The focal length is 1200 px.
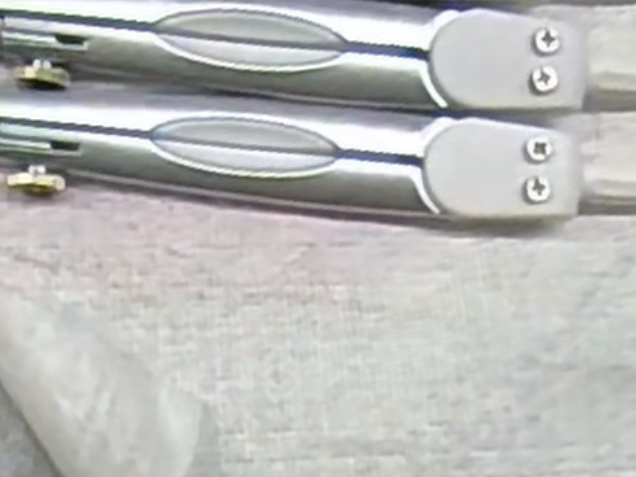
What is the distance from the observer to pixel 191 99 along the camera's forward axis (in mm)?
174

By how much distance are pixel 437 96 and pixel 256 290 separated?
39 mm

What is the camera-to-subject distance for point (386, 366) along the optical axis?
0.176m

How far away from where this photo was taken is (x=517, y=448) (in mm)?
179

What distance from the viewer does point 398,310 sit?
17.9cm

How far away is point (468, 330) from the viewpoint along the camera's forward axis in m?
0.179

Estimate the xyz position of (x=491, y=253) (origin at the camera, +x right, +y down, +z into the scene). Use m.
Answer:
(0.026, 0.002, 0.184)

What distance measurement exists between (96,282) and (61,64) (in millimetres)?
32

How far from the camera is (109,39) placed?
17.2cm

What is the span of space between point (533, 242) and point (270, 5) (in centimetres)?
5.4

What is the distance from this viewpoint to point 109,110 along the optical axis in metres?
0.172

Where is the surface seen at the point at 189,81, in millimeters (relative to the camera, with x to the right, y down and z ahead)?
(-19, -23, 174)

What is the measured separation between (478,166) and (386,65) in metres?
0.020

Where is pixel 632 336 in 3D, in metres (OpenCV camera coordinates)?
(0.048, 0.015, 0.186)

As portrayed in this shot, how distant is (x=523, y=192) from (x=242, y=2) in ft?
0.164

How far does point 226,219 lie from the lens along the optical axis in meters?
0.179

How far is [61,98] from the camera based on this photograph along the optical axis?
172 mm
